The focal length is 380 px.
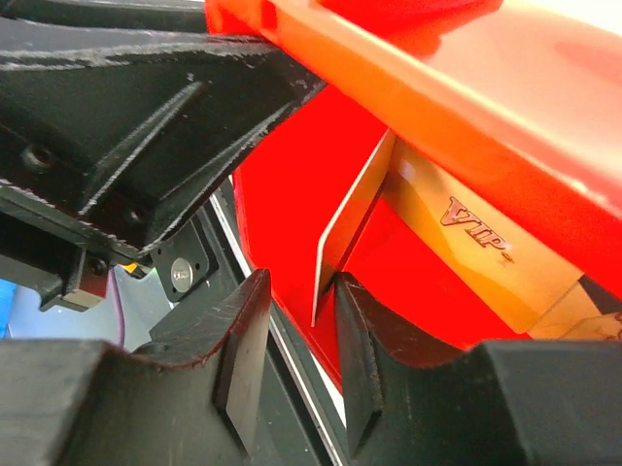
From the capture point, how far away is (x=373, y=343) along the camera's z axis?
0.265 feet

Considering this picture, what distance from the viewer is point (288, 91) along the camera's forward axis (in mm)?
106

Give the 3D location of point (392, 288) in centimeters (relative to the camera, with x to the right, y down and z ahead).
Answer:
(3.5, 2.4, 16.2)

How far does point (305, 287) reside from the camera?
0.523ft

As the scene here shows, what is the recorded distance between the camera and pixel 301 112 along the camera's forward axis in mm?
131

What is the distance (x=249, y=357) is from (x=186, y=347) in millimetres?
16

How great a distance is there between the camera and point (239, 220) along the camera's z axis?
6.30 inches

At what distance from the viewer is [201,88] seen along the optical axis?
0.099 metres

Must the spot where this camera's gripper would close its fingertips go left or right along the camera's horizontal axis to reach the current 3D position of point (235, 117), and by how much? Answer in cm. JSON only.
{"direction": "left", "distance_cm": 1.8}

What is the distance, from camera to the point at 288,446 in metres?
0.273

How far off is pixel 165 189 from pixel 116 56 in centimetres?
4.3

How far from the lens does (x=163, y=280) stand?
35.2 cm

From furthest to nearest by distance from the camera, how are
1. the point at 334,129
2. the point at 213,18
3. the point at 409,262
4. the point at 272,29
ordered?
the point at 409,262 > the point at 334,129 > the point at 213,18 > the point at 272,29

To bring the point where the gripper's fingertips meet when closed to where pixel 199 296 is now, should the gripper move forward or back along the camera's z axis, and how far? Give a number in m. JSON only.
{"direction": "forward", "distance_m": 0.182}

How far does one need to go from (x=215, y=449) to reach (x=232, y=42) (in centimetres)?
8.9

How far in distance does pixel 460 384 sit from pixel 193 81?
9.2 centimetres

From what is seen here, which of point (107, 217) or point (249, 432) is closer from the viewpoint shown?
point (249, 432)

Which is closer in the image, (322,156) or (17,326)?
(322,156)

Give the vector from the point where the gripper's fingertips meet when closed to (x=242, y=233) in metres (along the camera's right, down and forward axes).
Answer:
(-0.025, -0.018, 0.014)

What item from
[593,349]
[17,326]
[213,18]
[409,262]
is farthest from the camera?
[17,326]

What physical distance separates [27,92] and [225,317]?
0.072m

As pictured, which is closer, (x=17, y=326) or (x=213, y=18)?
(x=213, y=18)

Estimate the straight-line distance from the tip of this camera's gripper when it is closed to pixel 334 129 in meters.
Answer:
0.058

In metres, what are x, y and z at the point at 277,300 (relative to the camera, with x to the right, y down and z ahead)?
(-0.013, 0.028, 0.158)

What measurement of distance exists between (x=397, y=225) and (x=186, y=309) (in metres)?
0.235

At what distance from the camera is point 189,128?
0.107 m

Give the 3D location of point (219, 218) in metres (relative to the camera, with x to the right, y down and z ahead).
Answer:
(-0.076, -0.011, 0.323)
